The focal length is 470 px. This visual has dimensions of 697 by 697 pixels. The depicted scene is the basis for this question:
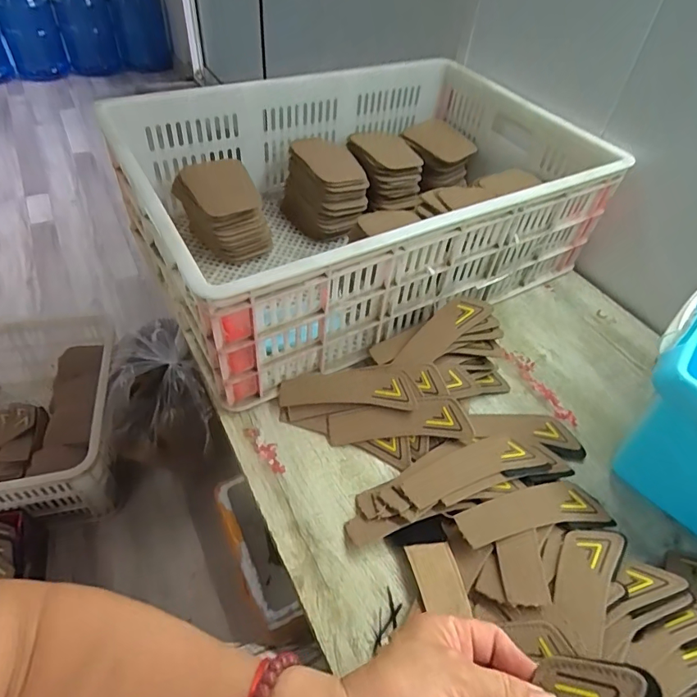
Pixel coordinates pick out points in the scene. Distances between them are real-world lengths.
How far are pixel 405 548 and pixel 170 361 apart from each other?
2.286 feet

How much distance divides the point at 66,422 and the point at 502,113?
109.1cm

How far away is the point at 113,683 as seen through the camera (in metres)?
0.248

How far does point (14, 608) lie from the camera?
27.0 centimetres

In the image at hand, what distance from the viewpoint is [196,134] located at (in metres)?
0.733

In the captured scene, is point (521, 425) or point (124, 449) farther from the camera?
point (124, 449)

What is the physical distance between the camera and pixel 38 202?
7.341 feet

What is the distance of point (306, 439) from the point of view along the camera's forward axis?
0.526 meters

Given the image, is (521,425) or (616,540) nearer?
(616,540)

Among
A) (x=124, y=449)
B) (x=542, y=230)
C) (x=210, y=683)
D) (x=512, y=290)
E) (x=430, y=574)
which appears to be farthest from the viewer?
(x=124, y=449)

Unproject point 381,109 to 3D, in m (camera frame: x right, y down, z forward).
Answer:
(0.062, -0.446, 0.882)

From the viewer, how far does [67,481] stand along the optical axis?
0.869 meters

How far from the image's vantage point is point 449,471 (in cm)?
47.0

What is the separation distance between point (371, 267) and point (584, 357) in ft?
1.155

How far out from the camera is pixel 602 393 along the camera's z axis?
2.010 feet

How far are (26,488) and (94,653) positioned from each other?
0.752 m

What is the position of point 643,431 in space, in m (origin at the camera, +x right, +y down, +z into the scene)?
(0.292, 0.082, 0.467)

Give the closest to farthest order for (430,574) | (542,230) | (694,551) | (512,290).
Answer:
(430,574), (694,551), (542,230), (512,290)

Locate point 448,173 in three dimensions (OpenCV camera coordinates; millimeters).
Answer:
(188, -327, 881)

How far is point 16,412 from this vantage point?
1055 millimetres

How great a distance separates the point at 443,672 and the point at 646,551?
1.103ft

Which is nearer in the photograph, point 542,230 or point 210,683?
point 210,683

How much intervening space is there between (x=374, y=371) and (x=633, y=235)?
62.0cm
